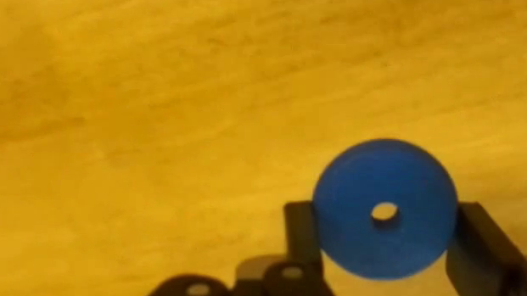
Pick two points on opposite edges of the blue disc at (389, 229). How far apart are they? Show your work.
Actual span ~ 3.7 cm
Opposite edges: (374, 140), (398, 278)
Span in the image = sqrt((398 - 374)**2 + (278 - 140)**2) = 140 px
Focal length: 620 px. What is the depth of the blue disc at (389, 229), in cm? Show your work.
Distance from the camera = focal length * actual span / span in the image = 620 * 3.7 / 140 = 16.4 cm
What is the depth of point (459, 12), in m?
0.23
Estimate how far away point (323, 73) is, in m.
0.24
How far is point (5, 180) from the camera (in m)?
0.30
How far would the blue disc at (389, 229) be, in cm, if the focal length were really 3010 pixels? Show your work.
Distance from the camera = focal length * actual span / span in the image = 3010 * 3.7 / 140 = 79.5 cm
